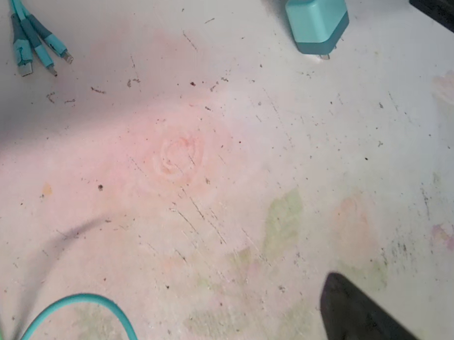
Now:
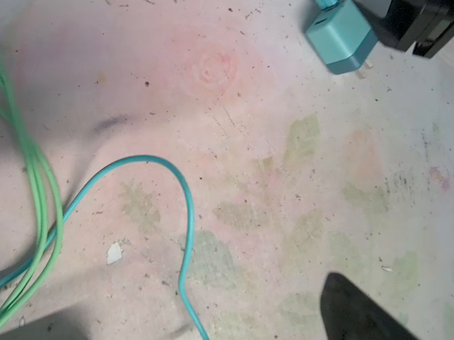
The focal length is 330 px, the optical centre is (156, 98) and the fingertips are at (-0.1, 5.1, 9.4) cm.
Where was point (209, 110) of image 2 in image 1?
[173, 205]
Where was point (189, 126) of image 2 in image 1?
[151, 228]
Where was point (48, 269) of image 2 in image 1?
out of view
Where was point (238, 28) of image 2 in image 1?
[203, 103]
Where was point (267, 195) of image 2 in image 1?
[245, 293]
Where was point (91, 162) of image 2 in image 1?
[39, 291]
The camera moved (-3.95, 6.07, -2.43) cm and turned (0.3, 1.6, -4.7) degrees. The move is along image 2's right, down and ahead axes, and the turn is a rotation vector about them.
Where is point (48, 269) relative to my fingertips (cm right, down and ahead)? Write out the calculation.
Match in image 1: out of view, so can't triangulate
Depth ≈ 18.8 cm
Right of the camera ≈ -6.1 cm
Down from the camera ≈ 9.0 cm
Offset = (right, down, depth) - fingertips = (-6.1, 9.0, 18.8) - (-0.1, 5.1, 9.4) = (-6.0, 3.9, 9.4) cm
Between the fingers? no
